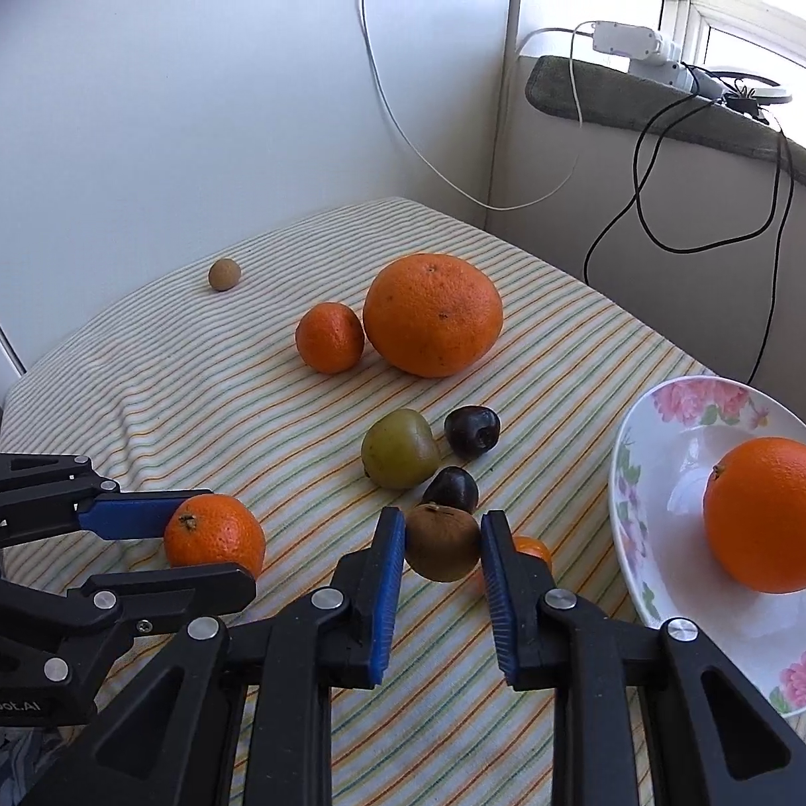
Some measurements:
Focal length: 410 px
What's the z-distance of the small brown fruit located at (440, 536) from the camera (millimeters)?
112 millimeters
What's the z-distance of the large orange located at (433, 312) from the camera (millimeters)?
187 millimeters
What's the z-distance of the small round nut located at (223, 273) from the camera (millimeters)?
265 millimeters
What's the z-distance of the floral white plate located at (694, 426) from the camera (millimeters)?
179 millimeters
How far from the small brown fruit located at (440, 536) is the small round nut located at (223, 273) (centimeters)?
26.5 centimeters
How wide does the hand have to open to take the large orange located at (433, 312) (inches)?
2.7 inches
